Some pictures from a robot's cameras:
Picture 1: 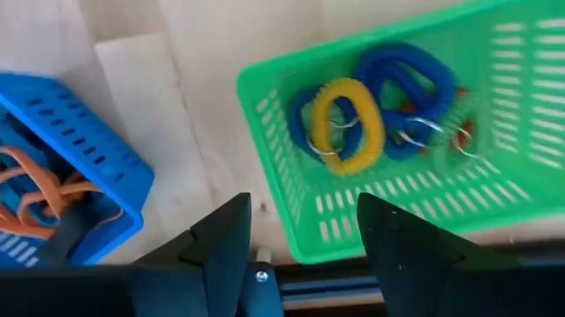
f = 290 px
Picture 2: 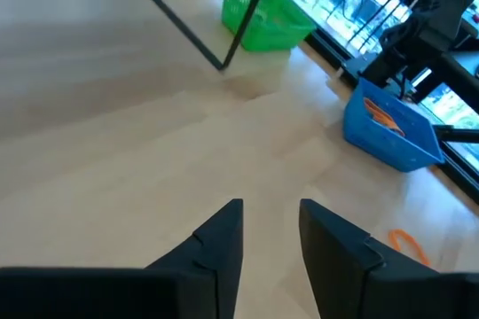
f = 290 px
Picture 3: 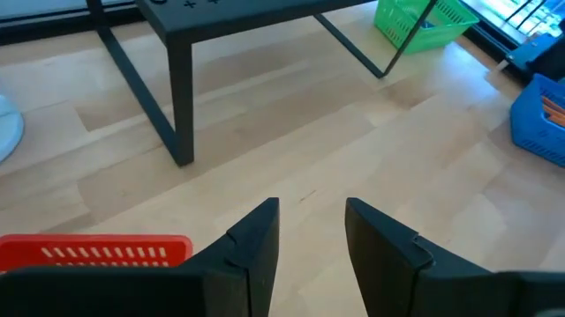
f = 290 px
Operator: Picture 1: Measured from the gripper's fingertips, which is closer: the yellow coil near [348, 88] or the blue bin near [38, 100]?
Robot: The yellow coil
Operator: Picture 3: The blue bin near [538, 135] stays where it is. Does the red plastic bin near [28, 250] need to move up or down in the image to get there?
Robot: Up
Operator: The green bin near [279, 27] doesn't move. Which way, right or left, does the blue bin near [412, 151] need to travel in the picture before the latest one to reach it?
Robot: Left
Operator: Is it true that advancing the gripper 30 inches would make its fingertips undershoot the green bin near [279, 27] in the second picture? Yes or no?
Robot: No
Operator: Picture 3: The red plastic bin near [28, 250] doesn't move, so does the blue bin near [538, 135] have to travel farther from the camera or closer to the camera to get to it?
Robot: Closer
